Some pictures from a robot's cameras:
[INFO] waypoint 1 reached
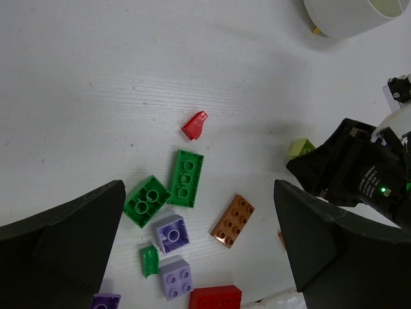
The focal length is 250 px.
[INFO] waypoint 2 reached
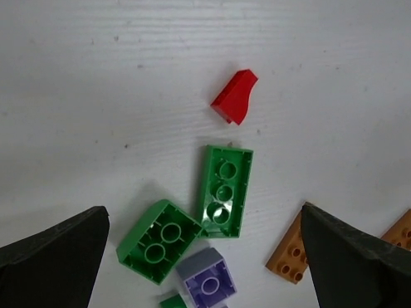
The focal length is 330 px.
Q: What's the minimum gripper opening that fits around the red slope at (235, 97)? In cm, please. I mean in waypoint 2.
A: 2 cm
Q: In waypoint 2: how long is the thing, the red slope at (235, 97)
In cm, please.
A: 3 cm
